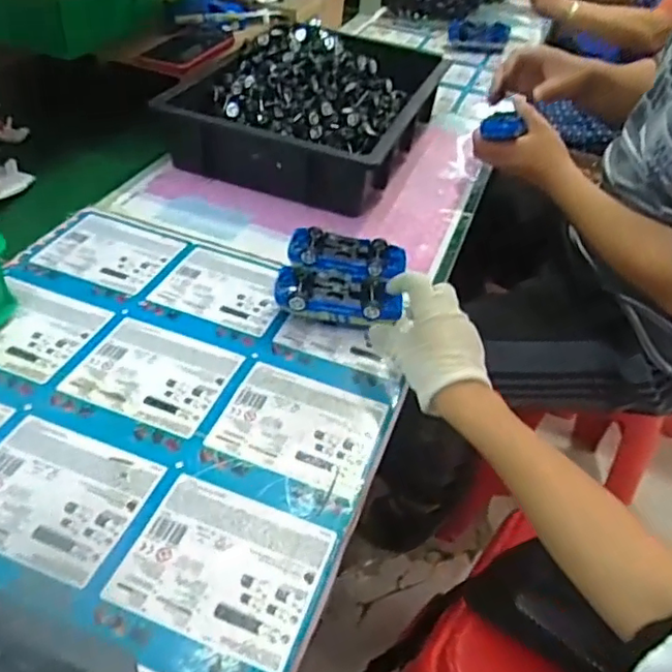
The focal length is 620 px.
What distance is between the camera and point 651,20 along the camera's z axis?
1326 millimetres

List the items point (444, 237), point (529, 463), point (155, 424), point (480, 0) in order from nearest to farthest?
point (529, 463)
point (155, 424)
point (444, 237)
point (480, 0)

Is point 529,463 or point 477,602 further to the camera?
point 477,602

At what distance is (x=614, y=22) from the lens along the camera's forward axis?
139.5 cm

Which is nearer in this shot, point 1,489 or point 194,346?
point 1,489

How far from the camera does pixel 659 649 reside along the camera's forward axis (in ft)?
1.159

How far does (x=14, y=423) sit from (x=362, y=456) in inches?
11.53

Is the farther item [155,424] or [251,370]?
[251,370]

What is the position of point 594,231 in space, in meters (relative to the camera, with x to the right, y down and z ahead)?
(0.336, -0.136, 0.799)

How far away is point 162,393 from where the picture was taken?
55.7 cm

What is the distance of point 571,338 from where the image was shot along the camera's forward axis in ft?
2.989

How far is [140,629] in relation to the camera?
1.327 feet

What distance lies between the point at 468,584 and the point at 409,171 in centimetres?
57.1

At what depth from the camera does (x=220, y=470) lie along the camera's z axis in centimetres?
50.0

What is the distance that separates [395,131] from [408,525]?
2.547 ft

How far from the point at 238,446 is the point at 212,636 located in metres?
0.156

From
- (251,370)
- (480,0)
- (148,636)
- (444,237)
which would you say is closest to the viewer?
(148,636)

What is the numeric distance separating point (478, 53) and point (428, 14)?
0.280 m

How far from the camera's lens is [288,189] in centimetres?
80.4

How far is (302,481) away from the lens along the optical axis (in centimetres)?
50.5

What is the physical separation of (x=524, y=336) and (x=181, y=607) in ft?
2.339

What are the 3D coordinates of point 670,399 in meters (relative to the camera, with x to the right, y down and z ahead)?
(0.477, 0.091, 0.876)

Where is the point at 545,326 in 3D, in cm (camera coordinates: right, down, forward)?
(32.1, -1.5, 94.4)
